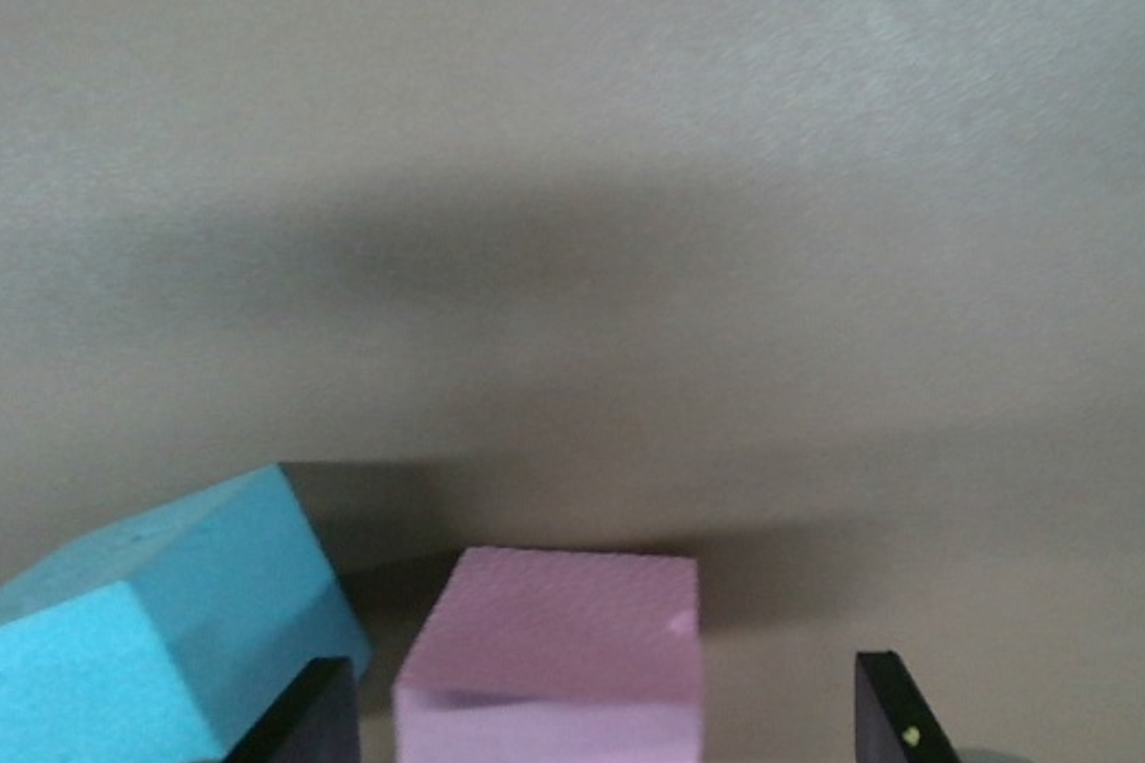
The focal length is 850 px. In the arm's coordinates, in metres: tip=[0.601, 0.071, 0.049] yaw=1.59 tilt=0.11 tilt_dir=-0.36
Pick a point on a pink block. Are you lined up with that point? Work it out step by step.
Pink block: pixel (549, 687)
Where the gripper would land: (613, 624)
Error right in the picture ≈ -0.011 m
Error up in the picture ≈ -0.004 m
Picture right, in the arm's axes = (cos(yaw), sin(yaw)) = (cos(1.59), sin(1.59)) = (-0.019, 1.000)
Picture up, in the arm's axes = (-sin(yaw), cos(yaw)) = (-1.000, -0.019)
Move = error right × picture right + error up × picture up = -0.011 × (-0.019, 1.000) + (-0.004) × (-1.000, -0.019) = (0.004, -0.011) m
Target = tip + move = (0.601, 0.071) + (0.004, -0.011) = (0.605, 0.060) m
Distance to move = √(0.004² + (-0.011)²) = 0.012 m
Lined up (within 0.02 m)? 0.012 < 0.02, so yes
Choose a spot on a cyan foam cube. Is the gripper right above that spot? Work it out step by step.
Cyan foam cube: pixel (119, 665)
Where the gripper would land: (613, 624)
Error right in the picture ≈ -0.091 m
Error up in the picture ≈ 0.005 m, after correcting for the viewing angle (in raw pixels, the point is below the landing spot)
Picture right, in the arm's axes = (cos(yaw), sin(yaw)) = (cos(1.59), sin(1.59)) = (-0.019, 1.000)
Picture up, in the arm's axes = (-sin(yaw), cos(yaw)) = (-1.000, -0.019)
Move = error right × picture right + error up × picture up = -0.091 × (-0.019, 1.000) + 0.005 × (-1.000, -0.019) = (-0.003, -0.091) m
Target = tip + move = (0.601, 0.071) + (-0.003, -0.091) = (0.598, -0.020) m
Distance to move = √((-0.003)² + (-0.091)²) = 0.091 m
Lined up (within 0.02 m)? 0.091 ≥ 0.02, so no
